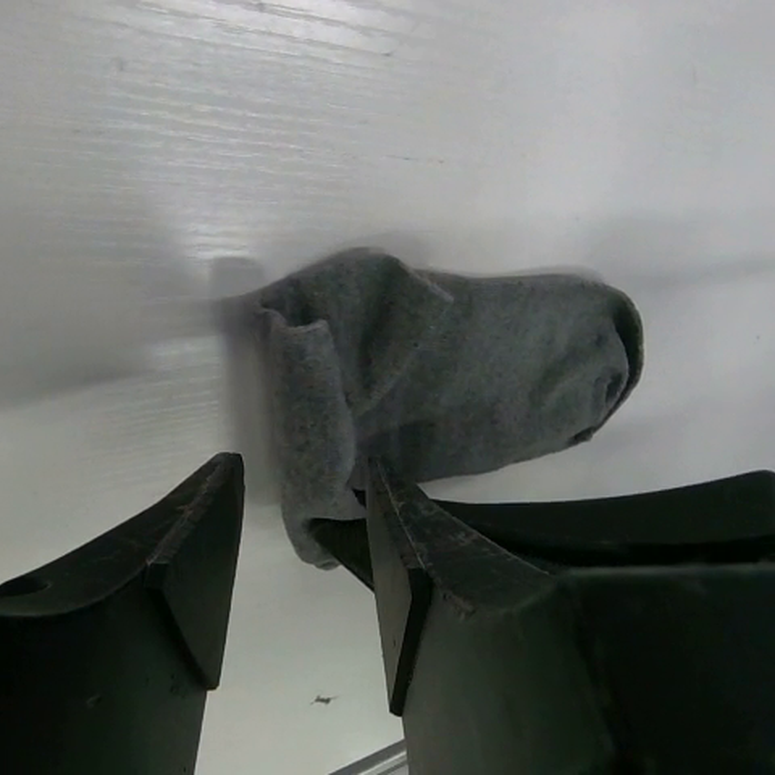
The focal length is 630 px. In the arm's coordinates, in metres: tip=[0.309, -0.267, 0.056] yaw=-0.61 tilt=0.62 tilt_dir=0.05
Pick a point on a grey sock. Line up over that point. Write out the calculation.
Grey sock: pixel (436, 372)
Spot straight below the gripper: (230, 385)
Error right in the image ≈ 0.072 m
Error up in the image ≈ -0.012 m, ignoring height (the point only appears above the landing spot because of the viewpoint)
Image right, in the arm's axes = (cos(yaw), sin(yaw)) = (cos(-0.61), sin(-0.61)) = (0.820, -0.573)
Image up, in the arm's axes = (-sin(yaw), cos(yaw)) = (0.573, 0.820)
Move = error right × image right + error up × image up = 0.072 × (0.820, -0.573) + (-0.012) × (0.573, 0.820) = (0.052, -0.051) m
Goal = tip + move = (0.309, -0.267) + (0.052, -0.051) = (0.361, -0.318) m
Length of the move = √(0.052² + (-0.051)²) = 0.073 m
Lined up before moving (within 0.02 m)? 0.073 ≥ 0.02, so no
